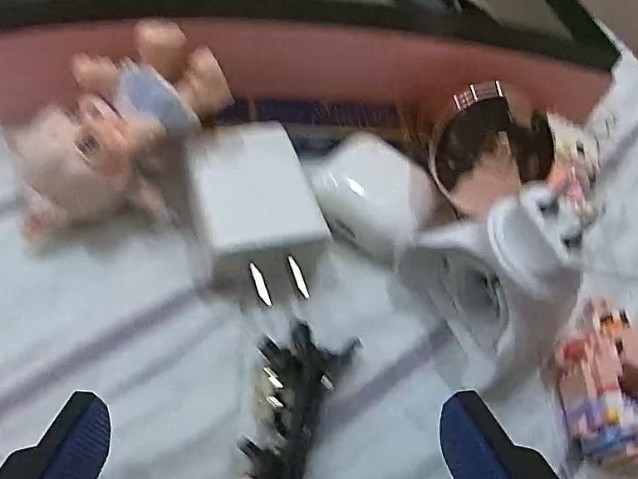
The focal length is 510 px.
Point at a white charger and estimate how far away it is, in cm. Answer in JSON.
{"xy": [262, 226], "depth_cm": 15.9}
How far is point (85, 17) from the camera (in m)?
0.161
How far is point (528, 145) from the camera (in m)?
0.166
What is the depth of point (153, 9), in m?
0.163
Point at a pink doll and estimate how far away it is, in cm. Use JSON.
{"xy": [76, 162], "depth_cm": 15.2}
